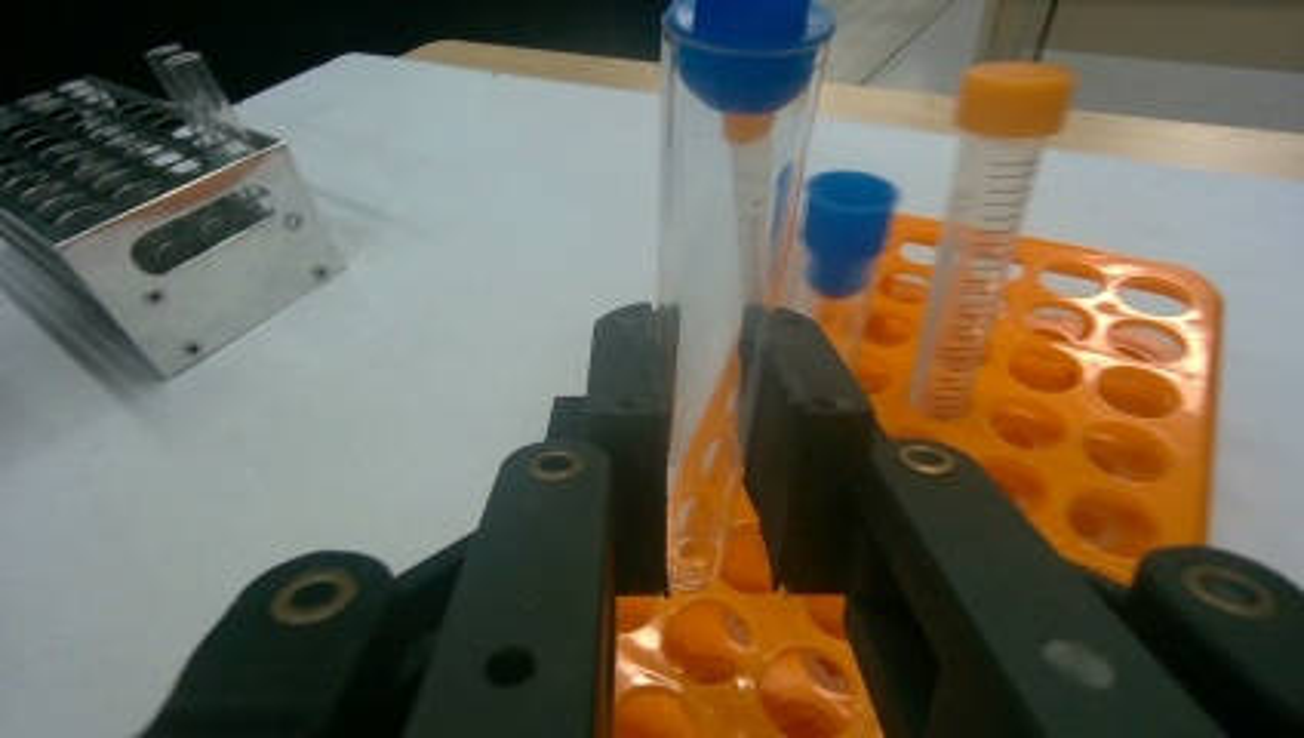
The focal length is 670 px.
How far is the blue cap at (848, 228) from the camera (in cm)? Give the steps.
Actual size ≈ 2.3 cm
Edge pixels: (842, 298), (853, 172)
Size in pixels = sqrt((853 - 842)^2 + (298 - 172)^2) = 126 px
Depth = focal length * actual size / size in pixels = 670 * 2.3 / 126 = 12.2 cm
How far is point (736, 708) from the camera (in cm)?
13.1
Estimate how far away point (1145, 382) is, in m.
0.178
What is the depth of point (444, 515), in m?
0.235
